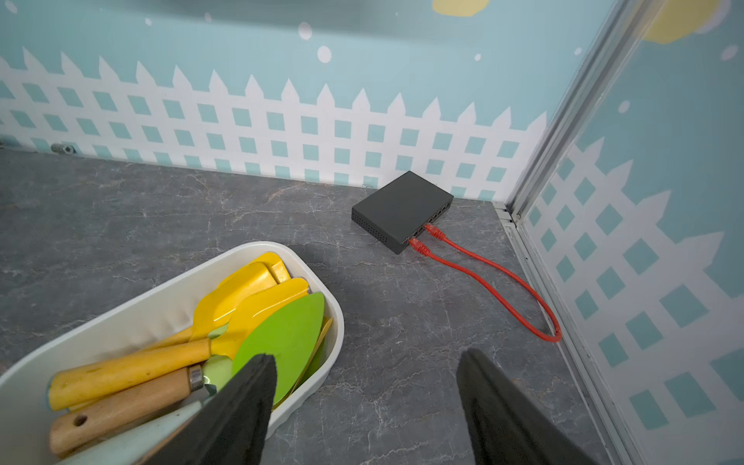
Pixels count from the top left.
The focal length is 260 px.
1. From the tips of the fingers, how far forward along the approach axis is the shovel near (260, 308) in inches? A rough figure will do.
Roughly 6 inches ahead of the tips.
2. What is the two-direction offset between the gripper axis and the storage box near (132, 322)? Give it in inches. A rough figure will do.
In the gripper frame, pointing the fingers straight at the storage box near (132, 322) calls for a shift of 9 inches left and 4 inches down.
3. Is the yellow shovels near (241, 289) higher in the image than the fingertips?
Yes.
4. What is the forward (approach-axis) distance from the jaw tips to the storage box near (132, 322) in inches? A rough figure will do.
About 4 inches.
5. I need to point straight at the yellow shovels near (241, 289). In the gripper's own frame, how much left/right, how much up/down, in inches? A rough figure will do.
To line the gripper up with the yellow shovels near (241, 289) in its own frame, it should move 5 inches left and 4 inches down.
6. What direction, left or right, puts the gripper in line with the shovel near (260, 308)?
My answer: left.
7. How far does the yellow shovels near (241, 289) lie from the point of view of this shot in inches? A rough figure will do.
I'd estimate 11 inches.
